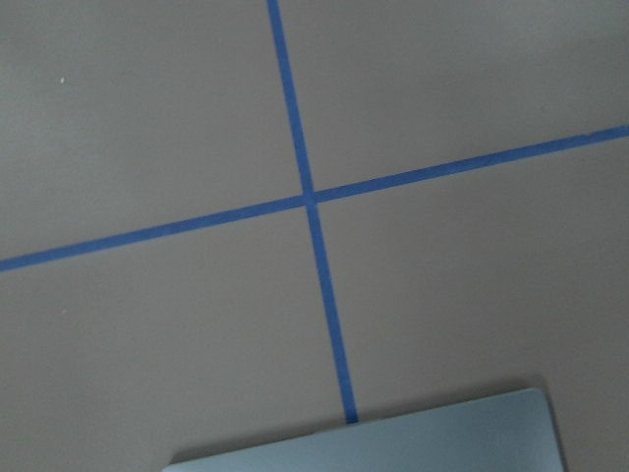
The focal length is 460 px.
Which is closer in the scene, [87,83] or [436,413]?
[436,413]

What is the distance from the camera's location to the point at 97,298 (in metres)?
0.38

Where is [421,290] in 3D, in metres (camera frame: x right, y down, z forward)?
(0.085, 0.042, 0.367)

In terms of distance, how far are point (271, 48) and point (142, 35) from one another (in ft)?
0.38

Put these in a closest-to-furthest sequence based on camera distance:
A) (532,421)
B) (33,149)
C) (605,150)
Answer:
(532,421) < (605,150) < (33,149)

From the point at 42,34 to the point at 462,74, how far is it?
0.37 m

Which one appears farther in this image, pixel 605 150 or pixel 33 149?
pixel 33 149

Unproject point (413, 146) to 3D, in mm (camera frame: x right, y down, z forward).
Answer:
(81, -77, 379)

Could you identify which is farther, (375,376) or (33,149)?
(33,149)

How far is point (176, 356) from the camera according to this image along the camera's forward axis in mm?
371

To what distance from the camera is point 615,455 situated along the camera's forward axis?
34.4 cm

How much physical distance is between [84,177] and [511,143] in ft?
1.18

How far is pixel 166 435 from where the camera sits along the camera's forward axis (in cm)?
36.4

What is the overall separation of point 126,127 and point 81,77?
0.208ft

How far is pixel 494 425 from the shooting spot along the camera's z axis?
13.57 inches

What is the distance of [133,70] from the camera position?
39.8 centimetres

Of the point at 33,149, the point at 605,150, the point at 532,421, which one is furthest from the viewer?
the point at 33,149

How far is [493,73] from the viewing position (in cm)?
38.2

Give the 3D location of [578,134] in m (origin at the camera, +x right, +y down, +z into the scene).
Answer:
(0.215, -0.085, 0.373)

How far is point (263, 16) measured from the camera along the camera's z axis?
1.296 feet

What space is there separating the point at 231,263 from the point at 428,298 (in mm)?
162

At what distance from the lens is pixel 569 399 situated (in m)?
0.35

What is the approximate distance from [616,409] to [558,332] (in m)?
0.07
